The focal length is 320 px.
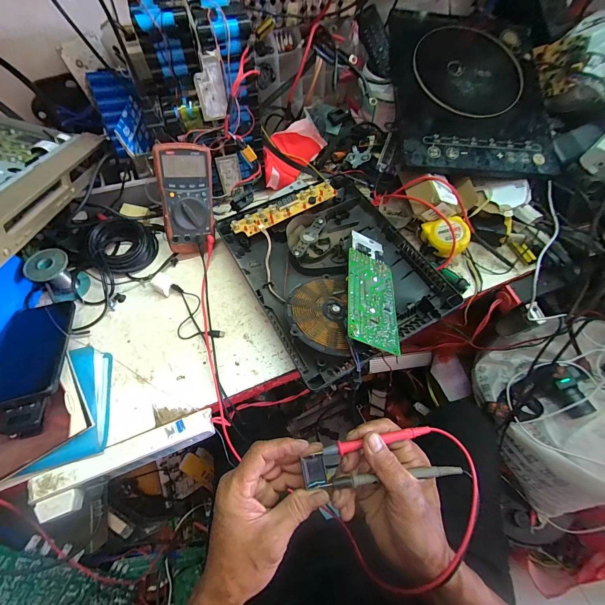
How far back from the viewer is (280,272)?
54.9 centimetres

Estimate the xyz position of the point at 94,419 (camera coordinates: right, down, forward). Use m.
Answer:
(-0.272, 0.153, 0.413)

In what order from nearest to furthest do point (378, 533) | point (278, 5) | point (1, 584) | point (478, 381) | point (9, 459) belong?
point (378, 533) < point (9, 459) < point (1, 584) < point (278, 5) < point (478, 381)

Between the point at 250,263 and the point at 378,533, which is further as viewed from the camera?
the point at 250,263

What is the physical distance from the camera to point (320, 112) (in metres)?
0.65

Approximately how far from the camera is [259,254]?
1.844 feet

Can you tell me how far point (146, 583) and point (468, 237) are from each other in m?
0.94

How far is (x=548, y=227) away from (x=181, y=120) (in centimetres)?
64.3

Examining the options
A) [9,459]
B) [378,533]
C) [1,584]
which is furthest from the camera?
[1,584]

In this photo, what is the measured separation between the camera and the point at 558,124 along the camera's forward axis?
0.69 metres

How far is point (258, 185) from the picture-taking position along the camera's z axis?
642mm

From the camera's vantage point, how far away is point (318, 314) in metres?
0.46

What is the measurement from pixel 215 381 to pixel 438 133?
547mm

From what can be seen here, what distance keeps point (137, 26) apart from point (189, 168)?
0.17 meters

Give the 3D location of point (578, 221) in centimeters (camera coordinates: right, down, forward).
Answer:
(50.4, -14.9, 57.6)

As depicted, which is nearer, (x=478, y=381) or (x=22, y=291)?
(x=22, y=291)

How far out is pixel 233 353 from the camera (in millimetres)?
482

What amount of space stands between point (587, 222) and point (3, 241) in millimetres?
863

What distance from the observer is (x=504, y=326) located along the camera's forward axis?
61.2cm

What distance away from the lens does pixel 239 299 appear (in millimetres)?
530

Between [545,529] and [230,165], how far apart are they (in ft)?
3.27

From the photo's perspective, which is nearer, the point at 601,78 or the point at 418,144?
the point at 418,144

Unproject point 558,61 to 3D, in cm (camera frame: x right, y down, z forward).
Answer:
(51.5, -48.4, 63.5)
